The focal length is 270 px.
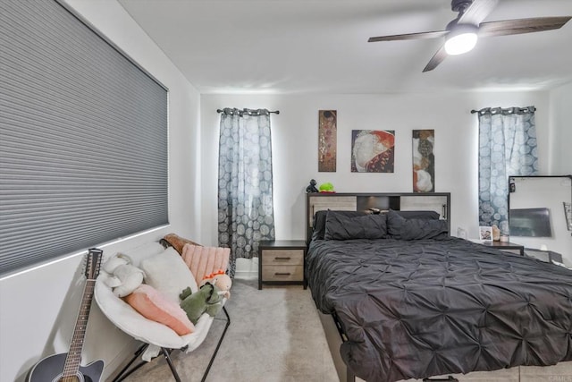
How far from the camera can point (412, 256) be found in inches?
96.4

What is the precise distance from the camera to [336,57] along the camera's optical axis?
9.00 feet

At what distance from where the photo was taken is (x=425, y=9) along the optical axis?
6.44 ft

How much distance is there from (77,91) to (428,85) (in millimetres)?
3744

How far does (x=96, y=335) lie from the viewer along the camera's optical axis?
65.6 inches

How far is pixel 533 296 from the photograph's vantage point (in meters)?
1.55

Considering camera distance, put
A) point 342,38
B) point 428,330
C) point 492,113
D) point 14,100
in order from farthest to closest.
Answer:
point 492,113 > point 342,38 > point 428,330 > point 14,100

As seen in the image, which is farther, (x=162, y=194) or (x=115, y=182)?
(x=162, y=194)

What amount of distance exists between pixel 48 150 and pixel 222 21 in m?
1.55

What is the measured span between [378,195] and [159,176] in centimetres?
277

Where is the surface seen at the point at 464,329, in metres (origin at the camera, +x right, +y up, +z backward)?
(0.97, -0.76, -1.46)

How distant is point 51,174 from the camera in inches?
55.5

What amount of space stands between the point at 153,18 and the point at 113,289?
78.9 inches

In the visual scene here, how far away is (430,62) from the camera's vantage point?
2.28m

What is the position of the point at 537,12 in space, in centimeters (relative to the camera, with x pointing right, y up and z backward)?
(188, 133, -201)

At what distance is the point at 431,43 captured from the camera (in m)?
2.44

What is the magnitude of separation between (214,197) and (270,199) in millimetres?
849

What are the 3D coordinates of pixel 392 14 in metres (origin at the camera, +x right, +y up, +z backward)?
(0.81, 1.33, -2.03)

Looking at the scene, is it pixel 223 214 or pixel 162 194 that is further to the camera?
pixel 223 214

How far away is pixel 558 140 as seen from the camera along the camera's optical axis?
12.0ft

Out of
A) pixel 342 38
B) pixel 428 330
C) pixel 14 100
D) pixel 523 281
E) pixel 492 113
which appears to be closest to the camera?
pixel 14 100

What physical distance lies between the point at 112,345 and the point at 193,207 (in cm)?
193
